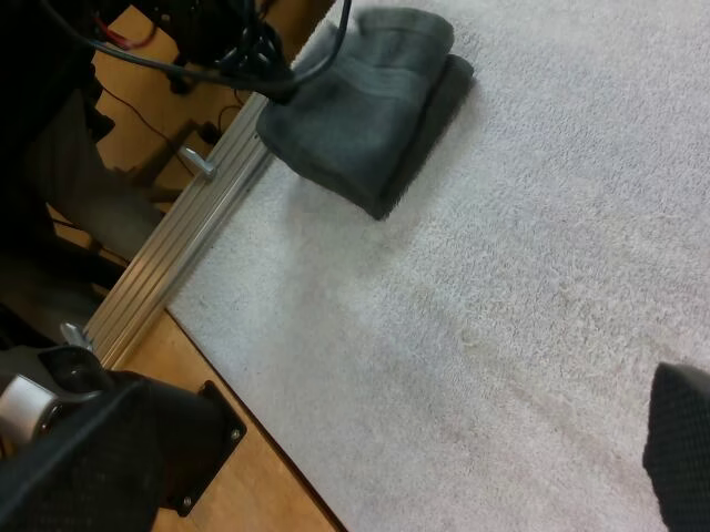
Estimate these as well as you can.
<question>depth of the metal rail seen at (178, 249) relative to the point at (392, 380), how much more
In metres, please.</question>
<answer>0.231 m</answer>
<question>Is the distance from the camera to the point at (271, 497) greater than the distance to the point at (204, 211)? Reply YES or NO.</question>
<answer>NO</answer>
<question>Depth estimate for the point at (358, 102), please. In metres, please.</question>
<answer>0.567 m</answer>
<question>What distance separates the point at (204, 211) from the metal rail seen at (178, 249)? In metres, please.</question>
<answer>0.051 m</answer>
<question>Say the depth of the point at (274, 468). In metres, please.</question>
<answer>0.541 m</answer>
<question>Guess how far the point at (376, 381) is from the lens. In metres, please.</question>
<answer>0.510 m</answer>
